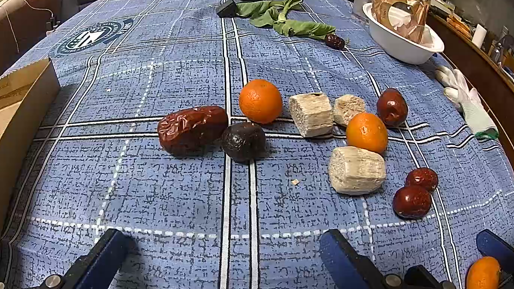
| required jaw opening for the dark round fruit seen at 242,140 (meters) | 0.03 |
